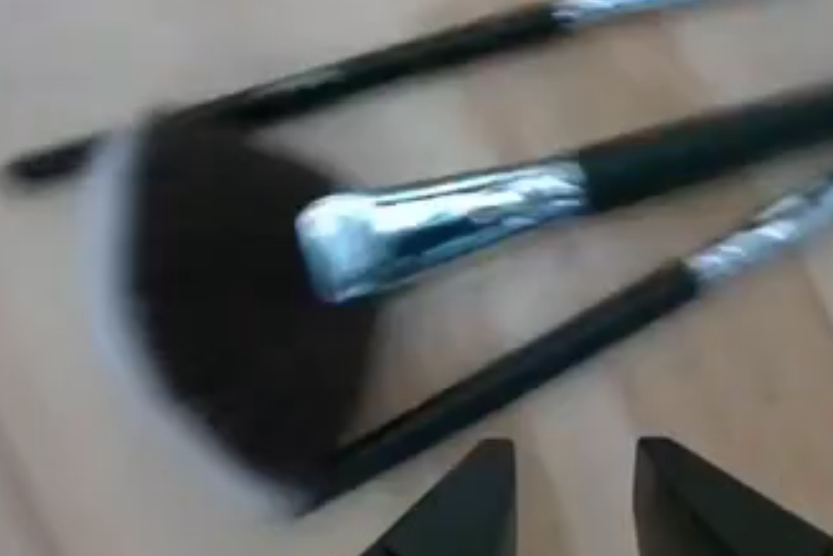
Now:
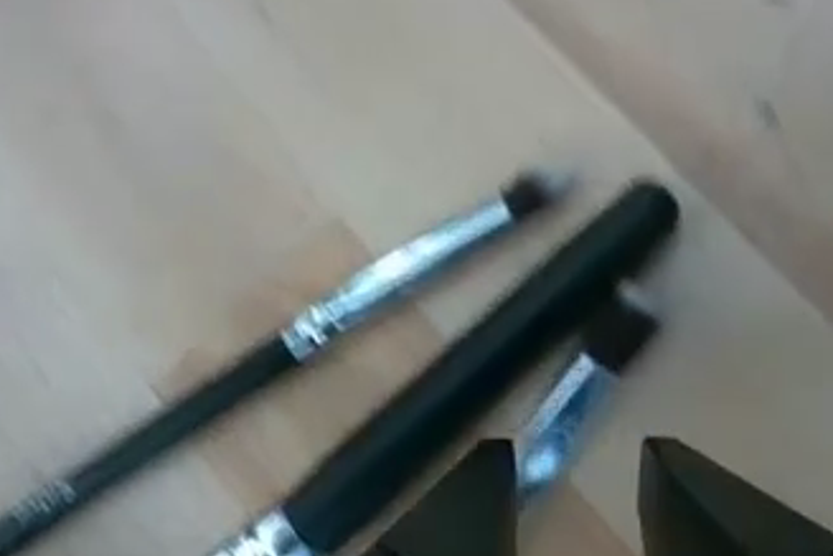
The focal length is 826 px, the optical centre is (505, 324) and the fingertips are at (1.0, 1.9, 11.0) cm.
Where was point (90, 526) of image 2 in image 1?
[336, 120]
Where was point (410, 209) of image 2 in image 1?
out of view
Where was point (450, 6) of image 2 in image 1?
out of view
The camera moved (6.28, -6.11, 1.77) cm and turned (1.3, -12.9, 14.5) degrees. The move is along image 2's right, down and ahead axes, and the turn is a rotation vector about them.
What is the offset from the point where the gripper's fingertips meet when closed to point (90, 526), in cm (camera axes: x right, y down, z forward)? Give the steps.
Match in image 1: (336, 120)
Lens distortion: small
Without the rotation = (336, 120) rotated by (-1.3, 12.9, -14.5) degrees = (481, 169)
Disparity in x = 481 - 90 = 391 px
Pixels from centre = 481 - 505 = -24 px
Depth = (focal length * move right - pixels from centre * move ahead) / disparity = (826 * 6.28 - (-24) * 1.77) / 391 = (5187.28 - (-42.48)) / 391 = 5229.76 / 391 = 13.4 cm
Right of the camera = (x - centre x) * depth / focal length = (90 - 505) * 13.4 / 826 = -6.7 cm
Down from the camera = (y - centre y) * depth / focal length = (526 - 324) * 13.4 / 826 = 3.3 cm
From the fingertips = (right, down, depth) - fingertips = (-6.7, 3.3, 13.4) - (1.0, 1.9, 11.0) = (-7.7, 1.4, 2.4) cm
Between the fingers? no
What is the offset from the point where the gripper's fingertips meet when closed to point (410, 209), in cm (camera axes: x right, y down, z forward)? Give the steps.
Match in image 1: out of view, so can't triangulate
Depth by eye ≈ 13.0 cm
Right of the camera = (x - centre x) * depth / focal length = (410 - 505) * 13.0 / 826 = -1.5 cm
Down from the camera = (y - centre y) * depth / focal length = (209 - 324) * 13.0 / 826 = -1.8 cm
From the fingertips = (right, down, depth) - fingertips = (-1.5, -1.8, 13.0) - (1.0, 1.9, 11.0) = (-2.5, -3.7, 2.0) cm
Between the fingers? no
